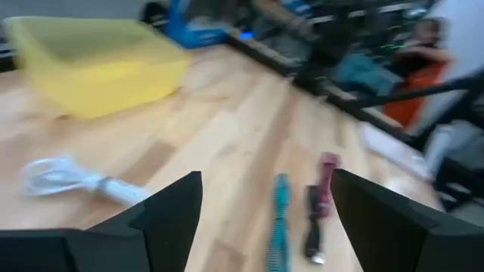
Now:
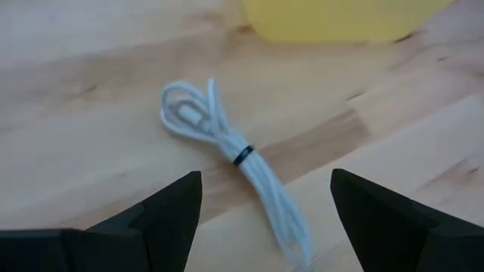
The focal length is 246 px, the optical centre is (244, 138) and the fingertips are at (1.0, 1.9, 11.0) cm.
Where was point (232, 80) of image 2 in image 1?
[73, 149]
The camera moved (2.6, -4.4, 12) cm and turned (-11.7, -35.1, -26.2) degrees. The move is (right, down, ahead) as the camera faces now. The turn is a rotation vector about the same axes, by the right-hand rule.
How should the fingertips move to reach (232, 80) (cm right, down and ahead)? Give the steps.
Same point in image 1: (73, 149)
Lens distortion: small, but the point shifts too little to triangulate reliably
Estimated depth ~ 17.7 cm
Right of the camera = (x - centre x) * depth / focal length = (232 - 244) * 17.7 / 246 = -0.9 cm
Down from the camera = (y - centre y) * depth / focal length = (80 - 138) * 17.7 / 246 = -4.2 cm
Offset = (right, down, depth) - fingertips = (-0.9, -4.2, 17.7) - (1.0, 1.9, 11.0) = (-1.9, -6.1, 6.7) cm
Would closing now pinch that exact spot? no
